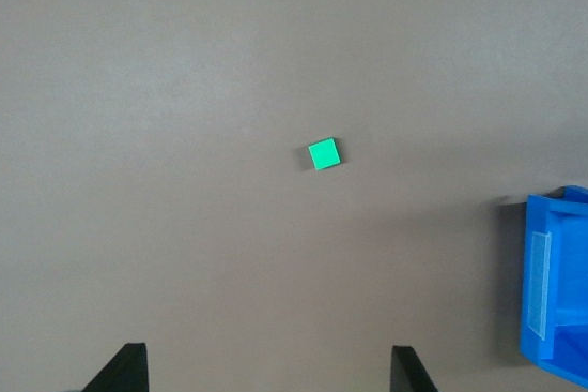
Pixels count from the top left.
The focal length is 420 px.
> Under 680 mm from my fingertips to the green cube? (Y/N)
Y
